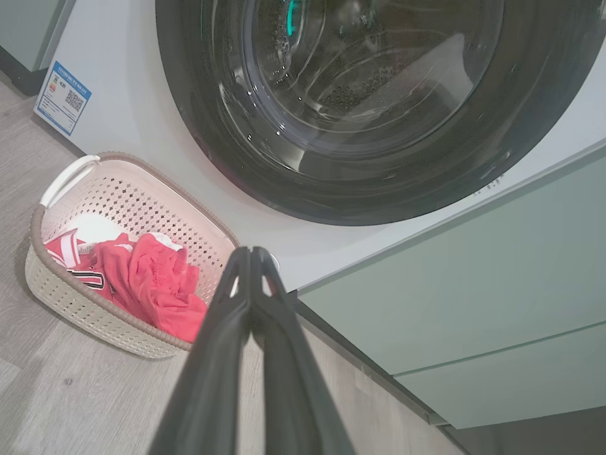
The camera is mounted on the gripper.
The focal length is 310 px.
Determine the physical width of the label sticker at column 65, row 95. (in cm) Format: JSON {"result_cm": 7.6}
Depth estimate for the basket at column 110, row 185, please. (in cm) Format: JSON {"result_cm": 51.8}
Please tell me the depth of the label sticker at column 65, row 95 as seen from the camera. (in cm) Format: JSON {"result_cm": 51.4}
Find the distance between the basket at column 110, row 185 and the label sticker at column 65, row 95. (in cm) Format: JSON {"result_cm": 17.3}
